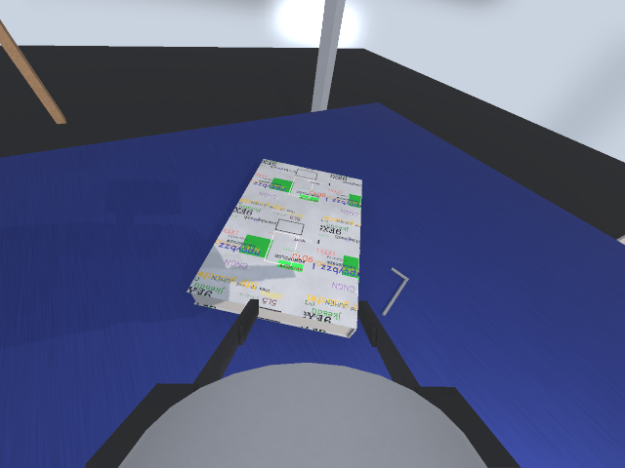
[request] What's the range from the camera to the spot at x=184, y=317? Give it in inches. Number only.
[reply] 8.8
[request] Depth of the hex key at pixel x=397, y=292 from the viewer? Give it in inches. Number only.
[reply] 10.7
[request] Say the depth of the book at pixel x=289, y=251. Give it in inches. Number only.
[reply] 10.2
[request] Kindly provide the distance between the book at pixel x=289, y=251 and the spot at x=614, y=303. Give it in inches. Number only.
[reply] 17.4
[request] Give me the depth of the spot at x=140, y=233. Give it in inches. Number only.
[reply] 11.0
